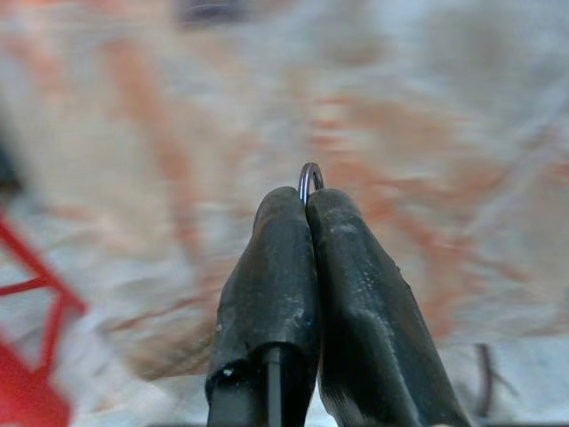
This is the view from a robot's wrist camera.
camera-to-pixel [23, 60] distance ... 29.5 cm.
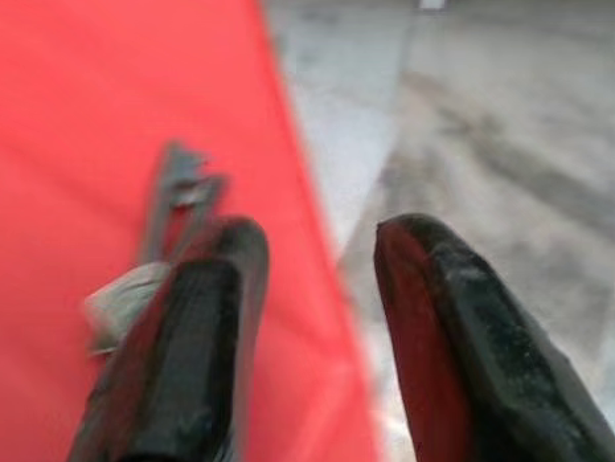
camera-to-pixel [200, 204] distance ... 17.8 cm.
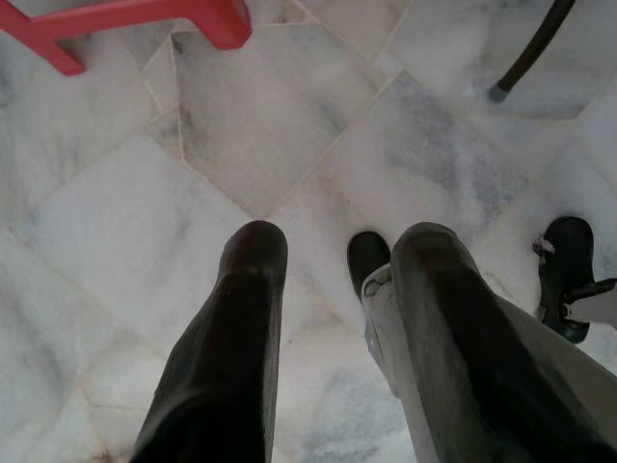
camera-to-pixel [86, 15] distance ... 51.6 cm.
